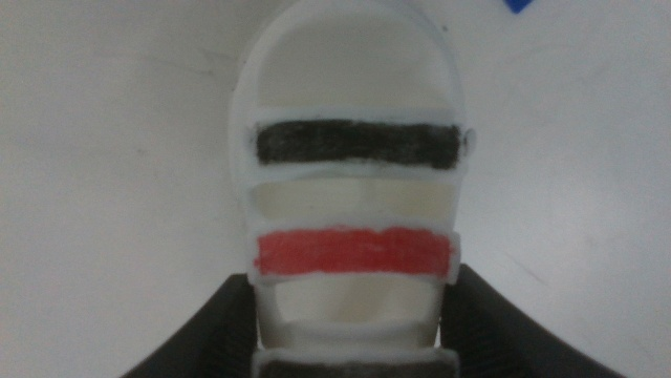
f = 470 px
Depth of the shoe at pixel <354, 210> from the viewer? ~93 mm
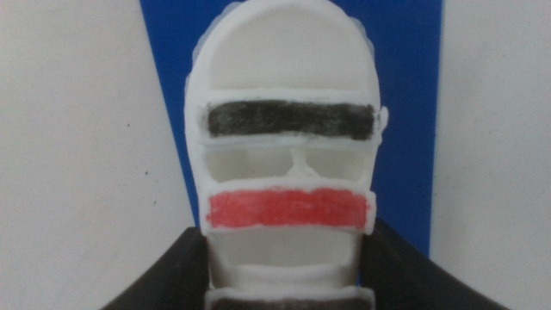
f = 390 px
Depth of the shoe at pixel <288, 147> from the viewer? ~92 mm
